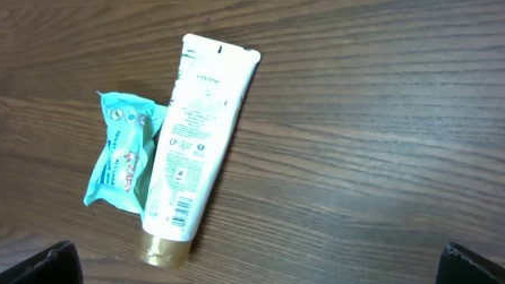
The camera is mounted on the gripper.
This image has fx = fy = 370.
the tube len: 0.212m
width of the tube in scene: 0.060m
